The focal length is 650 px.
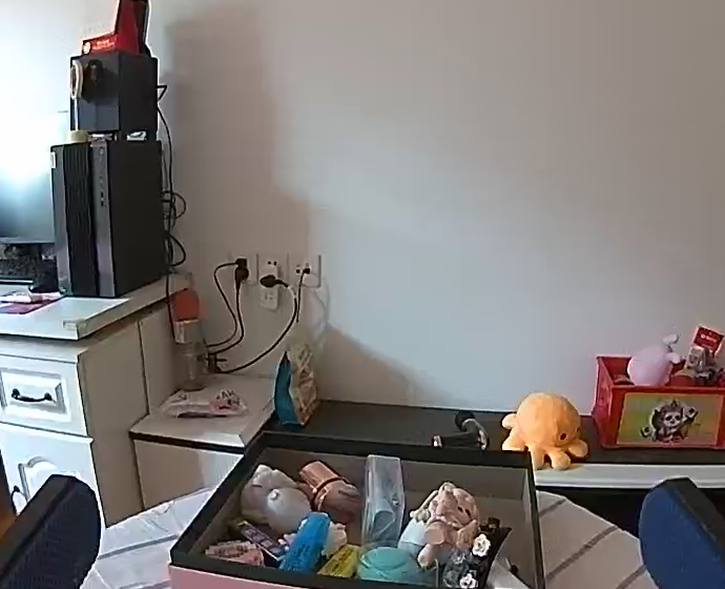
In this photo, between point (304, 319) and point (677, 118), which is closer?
point (677, 118)

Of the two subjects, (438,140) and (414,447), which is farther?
(438,140)

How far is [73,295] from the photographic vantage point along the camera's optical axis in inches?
56.45

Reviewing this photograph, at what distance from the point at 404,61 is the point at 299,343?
2.485ft

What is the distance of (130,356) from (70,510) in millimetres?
1421

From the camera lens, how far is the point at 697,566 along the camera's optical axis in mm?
92

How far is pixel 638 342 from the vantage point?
5.069ft

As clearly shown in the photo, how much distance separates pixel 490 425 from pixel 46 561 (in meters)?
1.482

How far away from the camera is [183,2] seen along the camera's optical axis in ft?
5.259

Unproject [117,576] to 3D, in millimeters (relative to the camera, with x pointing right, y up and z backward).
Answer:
(-206, -237, -480)

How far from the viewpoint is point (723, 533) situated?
9.2cm

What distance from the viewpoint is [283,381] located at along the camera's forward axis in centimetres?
152.1

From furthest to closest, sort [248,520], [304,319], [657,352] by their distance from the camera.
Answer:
1. [304,319]
2. [657,352]
3. [248,520]

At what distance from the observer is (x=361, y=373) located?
5.547ft

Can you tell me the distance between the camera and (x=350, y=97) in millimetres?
1570

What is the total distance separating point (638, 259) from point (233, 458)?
1.076 m

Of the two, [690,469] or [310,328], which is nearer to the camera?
[690,469]

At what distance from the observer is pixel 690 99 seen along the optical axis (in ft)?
4.653

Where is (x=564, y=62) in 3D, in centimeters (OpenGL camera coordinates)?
(49.5, 56.9, -146.2)

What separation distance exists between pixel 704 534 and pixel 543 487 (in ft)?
4.132

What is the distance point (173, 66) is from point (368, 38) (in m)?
0.538

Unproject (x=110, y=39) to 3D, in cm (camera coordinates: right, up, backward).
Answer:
(-60.2, 61.0, -138.3)

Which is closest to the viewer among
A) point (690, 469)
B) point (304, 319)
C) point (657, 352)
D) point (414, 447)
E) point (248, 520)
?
point (248, 520)
